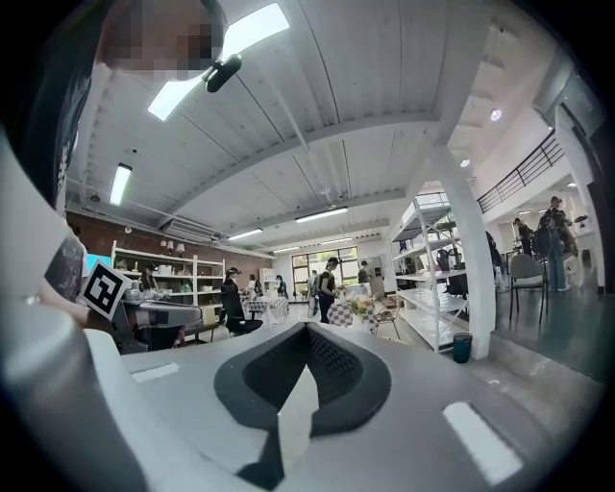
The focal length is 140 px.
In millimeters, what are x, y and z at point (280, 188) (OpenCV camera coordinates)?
(-508, -1165, 2582)

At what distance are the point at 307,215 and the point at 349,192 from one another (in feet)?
3.340

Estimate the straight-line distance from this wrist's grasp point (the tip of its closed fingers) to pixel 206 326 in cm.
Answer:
214.8

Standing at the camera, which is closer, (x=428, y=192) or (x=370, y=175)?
(x=370, y=175)

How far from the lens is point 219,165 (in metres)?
1.771

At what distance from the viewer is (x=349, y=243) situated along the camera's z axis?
4.942 meters

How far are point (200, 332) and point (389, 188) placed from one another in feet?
13.628

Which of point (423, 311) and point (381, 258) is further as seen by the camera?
point (381, 258)

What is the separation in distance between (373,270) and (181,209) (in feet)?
18.942

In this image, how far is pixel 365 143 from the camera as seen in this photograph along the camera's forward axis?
5.488ft

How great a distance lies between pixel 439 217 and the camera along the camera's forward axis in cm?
173.0

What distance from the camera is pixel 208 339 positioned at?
2.422m

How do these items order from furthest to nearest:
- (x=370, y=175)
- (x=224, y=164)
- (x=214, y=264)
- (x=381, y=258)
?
(x=381, y=258)
(x=214, y=264)
(x=370, y=175)
(x=224, y=164)

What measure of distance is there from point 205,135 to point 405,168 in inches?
123.16

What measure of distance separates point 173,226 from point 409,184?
5340 mm

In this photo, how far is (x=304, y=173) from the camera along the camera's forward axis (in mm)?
2244

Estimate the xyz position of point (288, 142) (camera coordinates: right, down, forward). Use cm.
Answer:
(-22.5, -133.1, 153.7)

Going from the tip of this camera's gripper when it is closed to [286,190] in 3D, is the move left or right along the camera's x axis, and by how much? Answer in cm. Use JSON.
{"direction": "left", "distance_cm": 38.4}

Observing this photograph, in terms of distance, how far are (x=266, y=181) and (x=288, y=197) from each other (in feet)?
2.188

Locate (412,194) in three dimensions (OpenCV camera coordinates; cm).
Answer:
(219.3, -116.2, 250.6)

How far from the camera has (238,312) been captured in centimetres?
243.0

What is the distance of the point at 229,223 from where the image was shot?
3669 millimetres

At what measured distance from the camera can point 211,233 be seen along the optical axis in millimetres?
3826

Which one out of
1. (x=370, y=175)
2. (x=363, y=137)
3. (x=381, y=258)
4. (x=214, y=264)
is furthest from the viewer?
(x=381, y=258)

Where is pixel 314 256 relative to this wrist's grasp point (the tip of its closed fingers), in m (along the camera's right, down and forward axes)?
(0.264, 0.137, 4.721)

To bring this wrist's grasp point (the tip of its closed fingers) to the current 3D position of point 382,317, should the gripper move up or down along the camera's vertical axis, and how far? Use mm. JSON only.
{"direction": "down", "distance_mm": 919}
